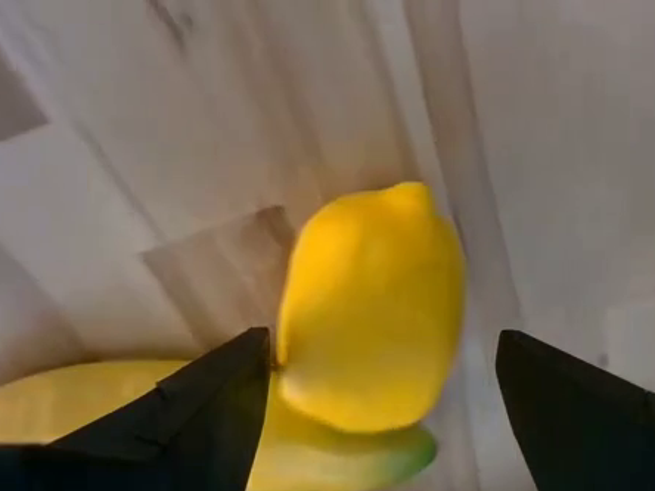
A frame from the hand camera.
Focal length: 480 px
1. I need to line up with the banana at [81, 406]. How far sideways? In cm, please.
left: 8.7
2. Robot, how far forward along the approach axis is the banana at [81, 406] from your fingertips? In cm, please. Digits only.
1.7
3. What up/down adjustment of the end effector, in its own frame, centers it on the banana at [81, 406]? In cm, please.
down: 2.7
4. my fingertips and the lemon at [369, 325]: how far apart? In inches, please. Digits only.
0.3
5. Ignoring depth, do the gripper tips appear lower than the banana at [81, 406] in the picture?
no
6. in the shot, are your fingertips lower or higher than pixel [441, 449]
higher
